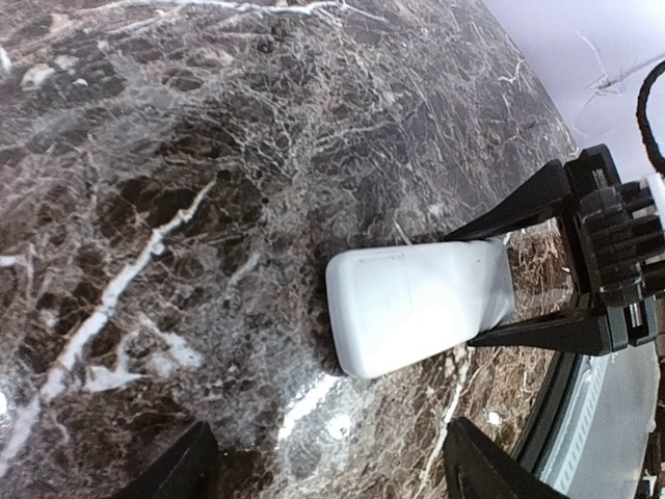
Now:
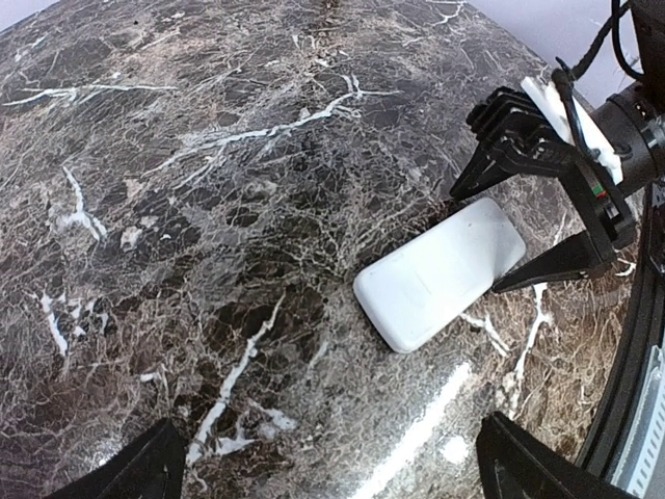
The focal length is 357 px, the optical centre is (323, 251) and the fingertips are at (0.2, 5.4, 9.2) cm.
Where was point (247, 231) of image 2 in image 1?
[185, 96]
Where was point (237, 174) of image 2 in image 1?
[189, 35]
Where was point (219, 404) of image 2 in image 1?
[99, 316]
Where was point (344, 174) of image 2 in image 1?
[313, 71]
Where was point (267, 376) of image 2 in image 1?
[171, 285]
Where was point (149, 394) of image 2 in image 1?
[5, 286]
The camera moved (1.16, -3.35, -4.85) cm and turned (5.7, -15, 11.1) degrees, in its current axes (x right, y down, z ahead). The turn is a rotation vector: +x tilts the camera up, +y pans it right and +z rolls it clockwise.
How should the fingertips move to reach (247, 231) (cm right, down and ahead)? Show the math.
Match in image 1: (185, 96)
Lens distortion: too large to triangulate
Depth ≈ 21.1 cm
Right of the camera = (x − centre x) × depth ÷ focal length = (247 − 323) × 21.1 ÷ 357 = -4.5 cm
Down from the camera = (y − centre y) × depth ÷ focal length = (231 − 251) × 21.1 ÷ 357 = -1.2 cm
Offset = (right, down, depth) − fingertips = (-4.5, -1.2, 21.1) − (0.2, 5.4, 9.2) = (-4.7, -6.6, 11.9) cm
Would the fingertips close on that exact spot? no
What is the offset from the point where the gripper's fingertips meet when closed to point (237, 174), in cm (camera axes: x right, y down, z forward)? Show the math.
Match in image 1: (189, 35)
Lens distortion: too large to triangulate
Depth ≈ 22.6 cm
Right of the camera ≈ -5.7 cm
Down from the camera ≈ -5.0 cm
Offset = (right, down, depth) − fingertips = (-5.7, -5.0, 22.6) − (0.2, 5.4, 9.2) = (-5.9, -10.4, 13.4) cm
Would the fingertips close on that exact spot? no
